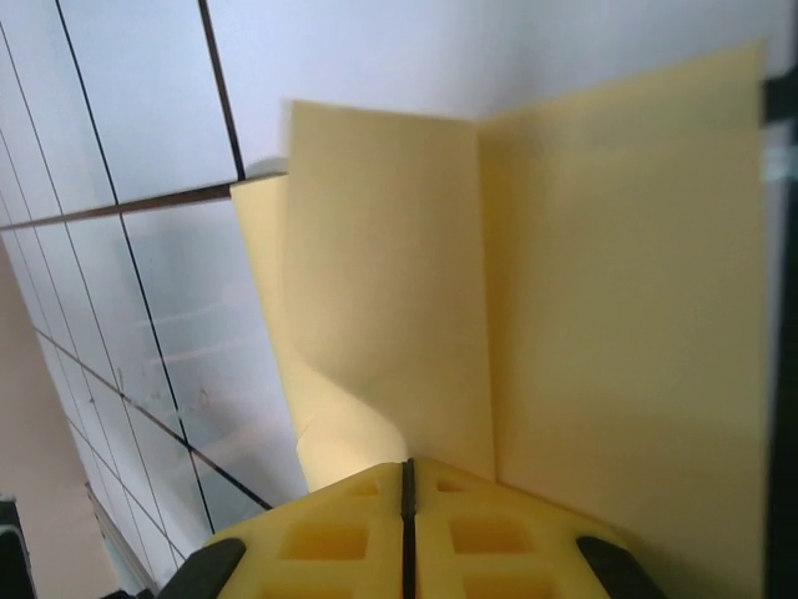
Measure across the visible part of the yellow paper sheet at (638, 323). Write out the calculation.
Actual size ≈ 3.2 cm
Edge pixels: (489, 326), (764, 321)
Apparent size = √((764 − 489)² + (326 − 321)²) = 275 px
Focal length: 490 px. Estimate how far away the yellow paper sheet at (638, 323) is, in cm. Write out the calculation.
Distance = focal length × actual size / apparent size = 490 × 3.2 / 275 = 5.7 cm
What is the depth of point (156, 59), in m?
0.123
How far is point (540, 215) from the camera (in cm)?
6.0
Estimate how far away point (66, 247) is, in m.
0.269
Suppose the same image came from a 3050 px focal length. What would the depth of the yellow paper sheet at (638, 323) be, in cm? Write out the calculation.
Distance = focal length × actual size / apparent size = 3050 × 3.2 / 275 = 35.5 cm
